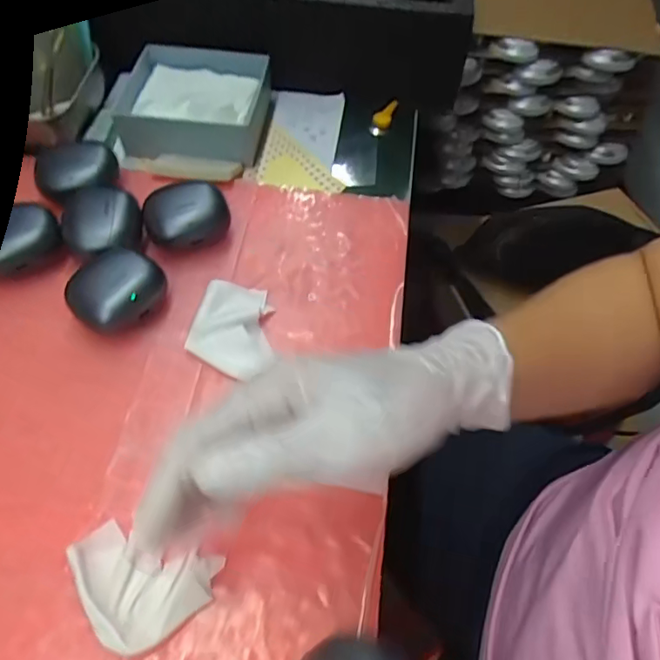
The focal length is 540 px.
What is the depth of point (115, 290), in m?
0.325
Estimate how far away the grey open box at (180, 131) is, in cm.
46.5
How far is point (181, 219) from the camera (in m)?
0.365
